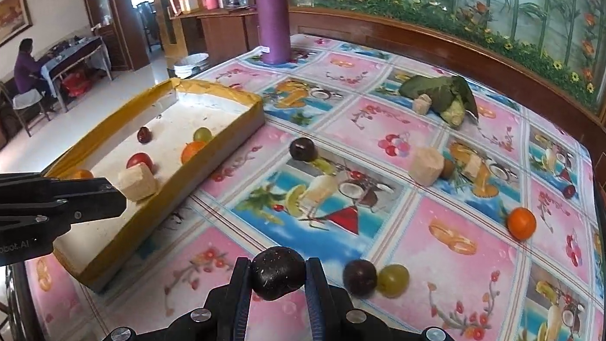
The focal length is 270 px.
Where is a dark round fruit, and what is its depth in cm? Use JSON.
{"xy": [279, 273], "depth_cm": 11.1}
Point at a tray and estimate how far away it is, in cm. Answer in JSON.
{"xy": [234, 132], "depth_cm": 28.5}
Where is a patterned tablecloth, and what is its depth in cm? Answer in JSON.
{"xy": [406, 236], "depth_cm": 20.9}
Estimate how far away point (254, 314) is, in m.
0.178
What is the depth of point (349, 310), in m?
0.079
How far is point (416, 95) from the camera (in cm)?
35.9
